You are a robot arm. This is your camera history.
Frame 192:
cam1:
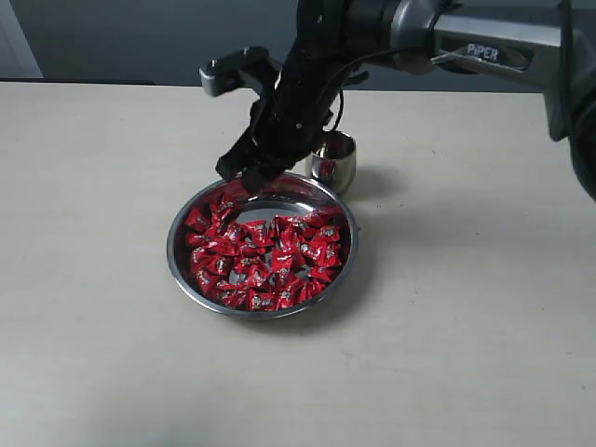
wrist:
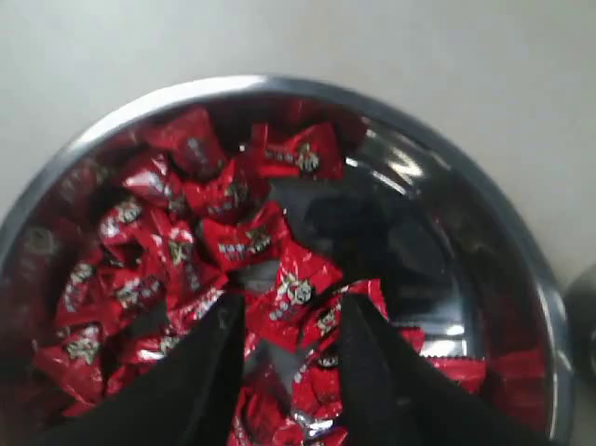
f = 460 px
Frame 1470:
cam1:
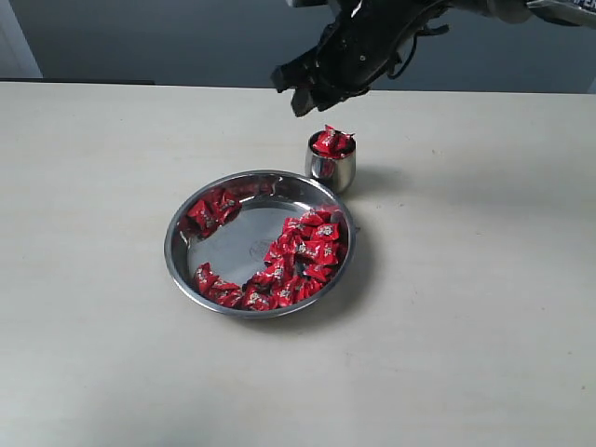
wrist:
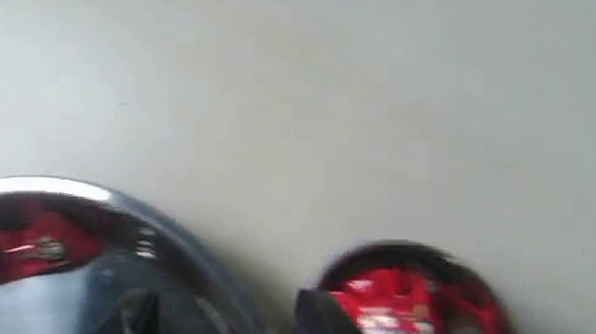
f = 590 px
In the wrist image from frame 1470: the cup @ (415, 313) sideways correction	right 0.058 m
